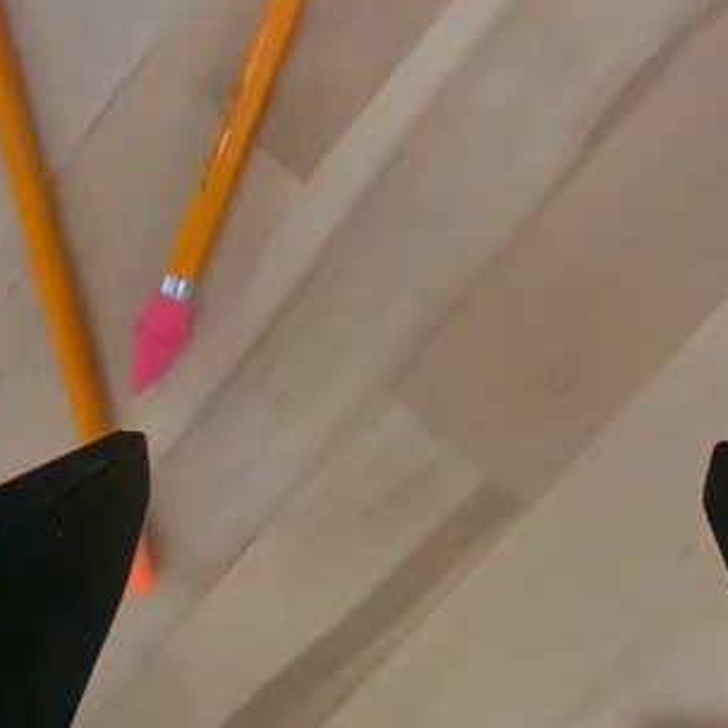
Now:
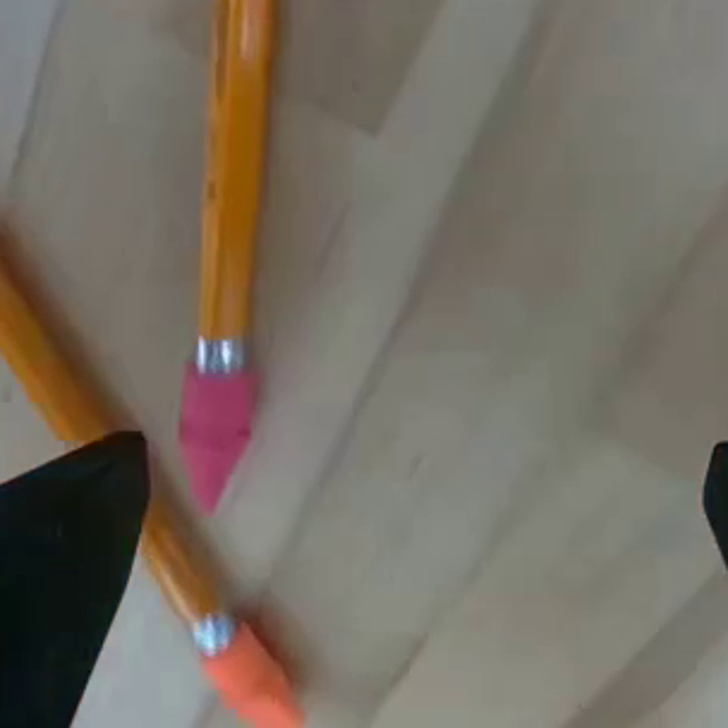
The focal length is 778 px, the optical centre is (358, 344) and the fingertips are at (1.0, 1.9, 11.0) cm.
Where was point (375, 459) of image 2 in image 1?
[255, 389]
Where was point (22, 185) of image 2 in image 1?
[82, 150]
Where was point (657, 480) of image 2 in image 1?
[424, 437]
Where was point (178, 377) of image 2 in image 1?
[143, 293]
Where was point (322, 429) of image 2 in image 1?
[228, 355]
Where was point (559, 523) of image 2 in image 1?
[360, 458]
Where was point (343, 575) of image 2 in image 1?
[212, 473]
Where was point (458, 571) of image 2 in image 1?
[288, 485]
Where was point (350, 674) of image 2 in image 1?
[196, 559]
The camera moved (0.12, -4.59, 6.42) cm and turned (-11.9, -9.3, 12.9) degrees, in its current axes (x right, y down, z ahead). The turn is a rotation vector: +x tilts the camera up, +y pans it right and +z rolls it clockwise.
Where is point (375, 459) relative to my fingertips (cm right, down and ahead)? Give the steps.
Same point in image 1: (255, 389)
Lens distortion: small
With the camera's turn undone = (255, 389) rotated by (11.9, 9.3, -12.9) degrees = (375, 236)
Parallax in y = 236 - 459 = -223 px
Pixels from centre = 236 - 344 = -108 px
Depth = (focal length * move down - pixels from centre * move ahead) / parallax = (778 * (-4.59) - (-108) * 6.42) / (-223) = (-3571.02 - (-693.36)) / (-223) = -2877.66 / (-223) = 12.9 cm
Right of the camera = (x - centre x) * depth / focal length = (375 - 358) * 12.9 / 778 = 0.3 cm
Down from the camera = (y - centre y) * depth / focal length = (459 - 344) * 12.9 / 778 = 1.9 cm
Offset = (right, down, depth) - fingertips = (0.3, 1.9, 12.9) - (1.0, 1.9, 11.0) = (-0.7, 0.0, 1.9) cm
Is that point where the fingertips would close? no
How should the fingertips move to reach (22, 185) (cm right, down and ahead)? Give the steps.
Same point in image 1: (82, 150)
Lens distortion: small
With the camera's turn undone = (82, 150) rotated by (11.9, 9.3, -12.9) degrees = (149, 38)
Parallax in y = 38 - 185 = -147 px
Pixels from centre = 38 - 344 = -306 px
Depth = (focal length * move down - pixels from centre * move ahead) / parallax = (778 * (-4.59) - (-306) * 6.42) / (-147) = (-3571.02 - (-1964.52)) / (-147) = -1606.5 / (-147) = 10.9 cm
Right of the camera = (x - centre x) * depth / focal length = (22 - 358) * 10.9 / 778 = -4.7 cm
Down from the camera = (y - centre y) * depth / focal length = (185 - 344) * 10.9 / 778 = -2.2 cm
Offset = (right, down, depth) - fingertips = (-4.7, -2.2, 10.9) - (1.0, 1.9, 11.0) = (-5.7, -4.1, -0.1) cm
Is that point where the fingertips would close? no
